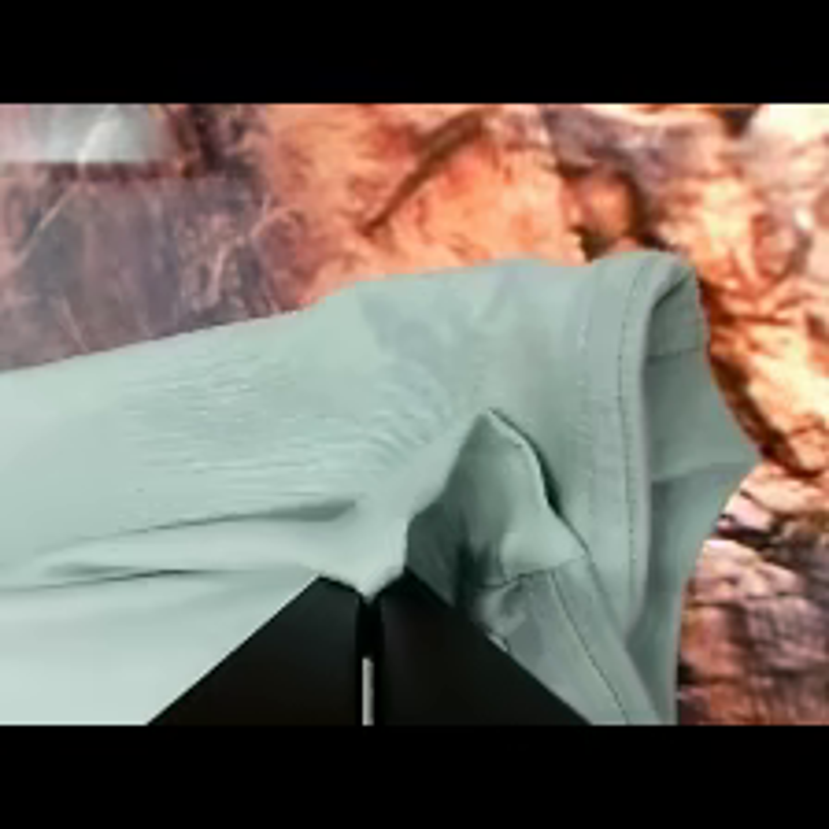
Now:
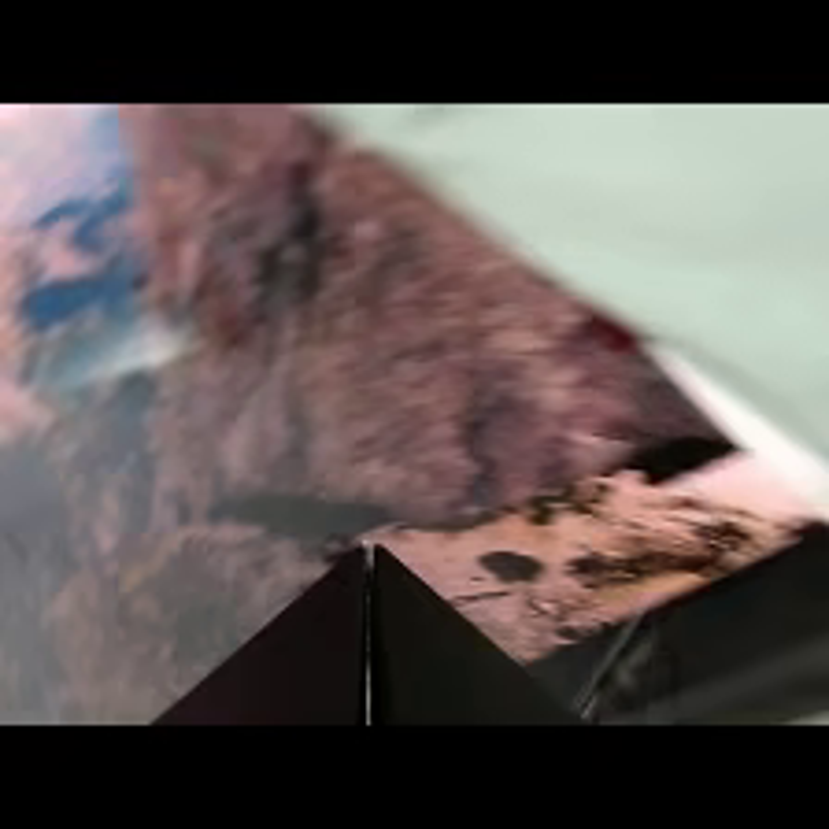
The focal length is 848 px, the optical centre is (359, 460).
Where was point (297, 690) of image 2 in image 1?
on the gripper
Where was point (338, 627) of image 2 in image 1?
on the gripper
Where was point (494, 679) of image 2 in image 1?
on the gripper
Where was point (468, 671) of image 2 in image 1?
on the gripper
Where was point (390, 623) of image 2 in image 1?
on the gripper
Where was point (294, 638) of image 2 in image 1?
on the gripper
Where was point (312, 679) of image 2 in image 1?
on the gripper
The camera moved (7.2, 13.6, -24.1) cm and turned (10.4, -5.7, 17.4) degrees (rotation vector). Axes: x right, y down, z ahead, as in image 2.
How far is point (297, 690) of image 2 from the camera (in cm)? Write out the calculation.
Match in image 1: it moves with the camera, so can't triangulate
Estimated depth ≈ 10.7 cm
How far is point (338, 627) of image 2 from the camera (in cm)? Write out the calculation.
Match in image 1: it moves with the camera, so can't triangulate
Estimated depth ≈ 12.9 cm
